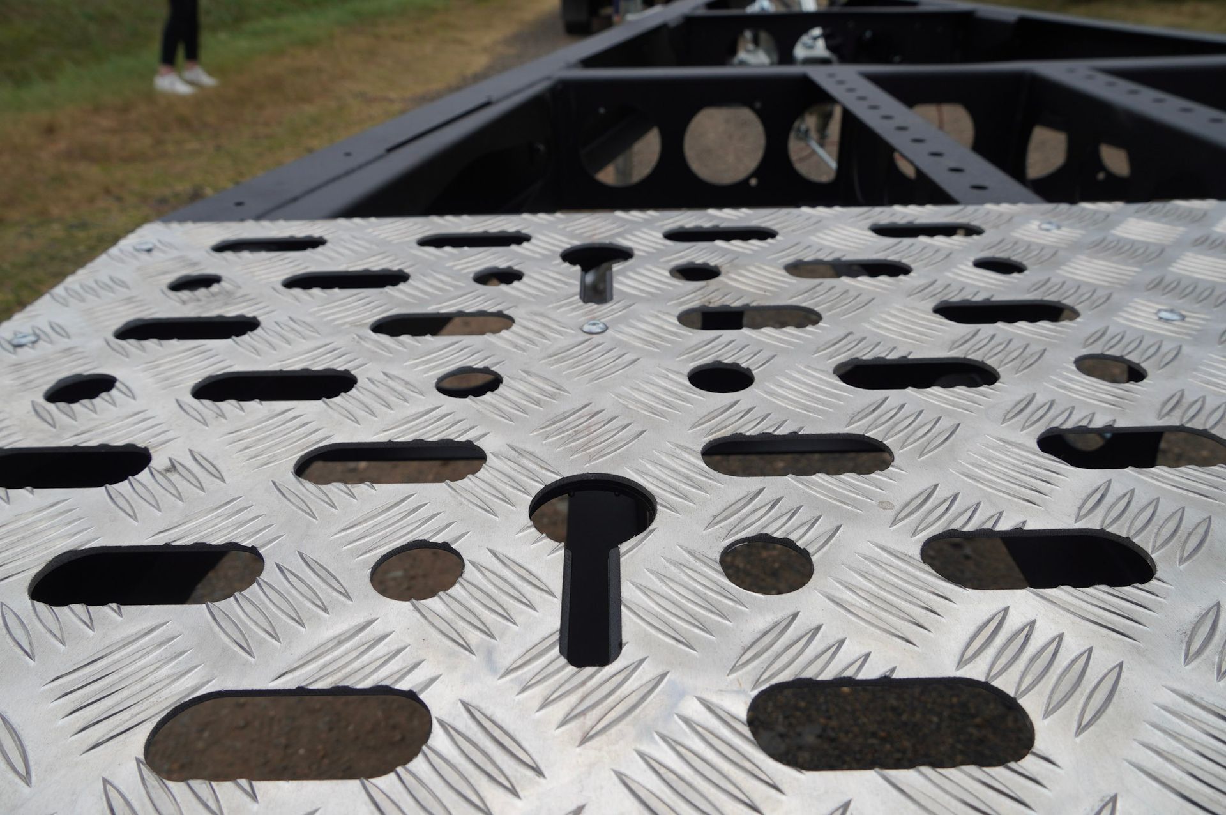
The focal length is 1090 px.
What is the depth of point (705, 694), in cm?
40.8
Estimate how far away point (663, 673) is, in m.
0.414
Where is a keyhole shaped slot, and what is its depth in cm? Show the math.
Location: (592, 558)
Endpoints: (590, 665), (595, 474)
Span in the image = √((595 - 590)² + (665 - 474)²) = 191 px
Actual span ≈ 8.5 cm
Depth = focal length · actual span / span in the image = 1090 · 8.5 / 191 = 48.5 cm
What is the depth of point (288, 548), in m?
0.456
